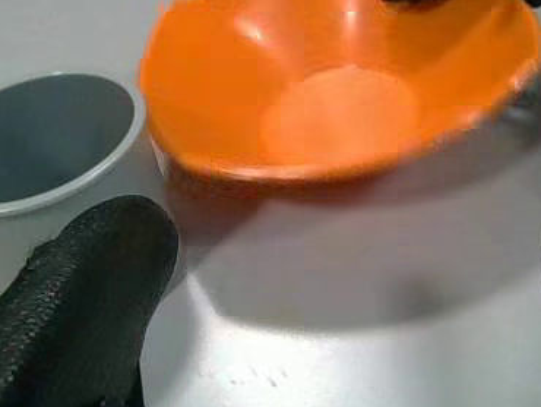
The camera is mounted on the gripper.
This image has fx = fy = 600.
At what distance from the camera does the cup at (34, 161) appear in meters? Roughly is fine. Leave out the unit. 0.28
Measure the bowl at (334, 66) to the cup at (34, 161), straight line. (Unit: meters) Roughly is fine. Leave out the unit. 0.18
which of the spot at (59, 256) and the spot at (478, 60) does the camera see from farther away spot at (478, 60)
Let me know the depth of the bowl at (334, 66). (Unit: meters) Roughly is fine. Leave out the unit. 0.36
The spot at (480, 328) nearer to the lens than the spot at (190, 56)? yes
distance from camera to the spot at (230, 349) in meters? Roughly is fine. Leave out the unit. 0.24
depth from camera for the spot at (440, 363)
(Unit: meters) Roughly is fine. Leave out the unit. 0.23
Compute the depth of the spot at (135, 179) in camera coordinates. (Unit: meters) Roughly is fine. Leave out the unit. 0.24
